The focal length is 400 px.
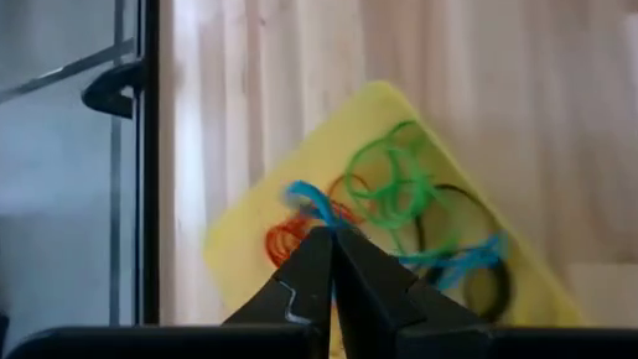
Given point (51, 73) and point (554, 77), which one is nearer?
point (554, 77)

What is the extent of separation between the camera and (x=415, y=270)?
0.275m

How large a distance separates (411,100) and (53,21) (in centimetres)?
267.6

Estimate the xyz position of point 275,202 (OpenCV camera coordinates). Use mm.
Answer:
(-37, 20, 343)

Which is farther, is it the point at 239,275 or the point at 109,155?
the point at 109,155

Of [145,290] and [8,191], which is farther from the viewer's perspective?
[8,191]

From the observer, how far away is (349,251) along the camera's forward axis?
0.285 feet

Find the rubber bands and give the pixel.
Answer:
(399,193)

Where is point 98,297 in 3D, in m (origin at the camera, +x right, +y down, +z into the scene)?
(-1.061, 0.569, 1.876)

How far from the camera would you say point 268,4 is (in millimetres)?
369

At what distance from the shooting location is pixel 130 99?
444mm

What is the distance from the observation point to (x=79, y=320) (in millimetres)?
1944

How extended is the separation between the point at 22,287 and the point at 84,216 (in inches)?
28.26

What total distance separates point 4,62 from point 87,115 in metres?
1.086

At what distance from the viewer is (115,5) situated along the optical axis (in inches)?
77.15

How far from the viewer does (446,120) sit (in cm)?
28.2

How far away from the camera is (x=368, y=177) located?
0.305 metres

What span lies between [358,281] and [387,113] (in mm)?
239
